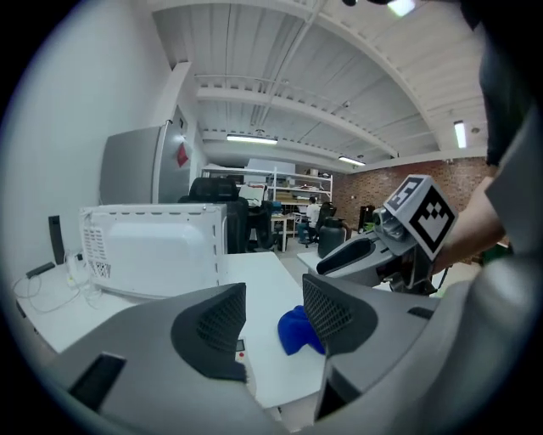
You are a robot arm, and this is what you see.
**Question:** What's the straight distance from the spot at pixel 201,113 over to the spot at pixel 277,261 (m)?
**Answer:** 3.107 metres

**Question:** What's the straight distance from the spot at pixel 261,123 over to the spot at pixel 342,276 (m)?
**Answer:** 3.134 metres

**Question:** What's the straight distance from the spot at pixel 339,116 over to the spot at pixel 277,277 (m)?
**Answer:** 3.172 metres

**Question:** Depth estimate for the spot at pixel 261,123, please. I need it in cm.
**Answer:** 245.5 centimetres

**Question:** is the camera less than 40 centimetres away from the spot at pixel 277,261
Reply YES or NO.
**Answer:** NO

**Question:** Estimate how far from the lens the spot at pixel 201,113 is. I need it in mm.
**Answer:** 2019 millimetres

